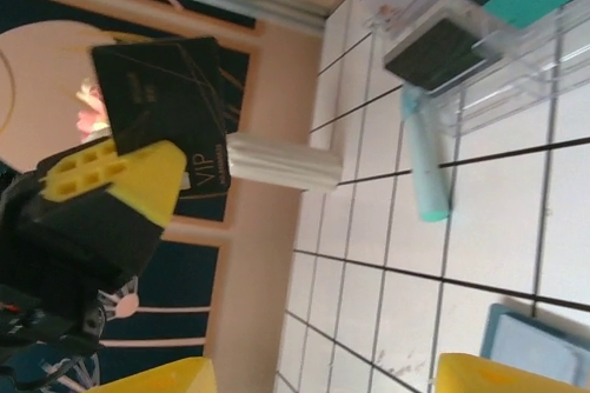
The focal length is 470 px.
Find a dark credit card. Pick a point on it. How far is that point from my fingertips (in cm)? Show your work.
Where the fingertips would meet: at (325, 380), depth ≈ 9.3 cm
Dark credit card: at (159, 85), depth ≈ 21.1 cm
Ahead = object depth − fingertip depth = 21.1 − 9.3 = 11.8 cm
Right of the fingertips ≈ -7.3 cm
Down from the fingertips ≈ -9.0 cm
Distance = √(ahead² + right² + down²) = √(11.8² + (-7.3)² + (-9.0)²) = 16.5 cm
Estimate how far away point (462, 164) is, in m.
0.39
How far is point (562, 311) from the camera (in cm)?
27.9
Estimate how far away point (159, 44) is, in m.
0.20
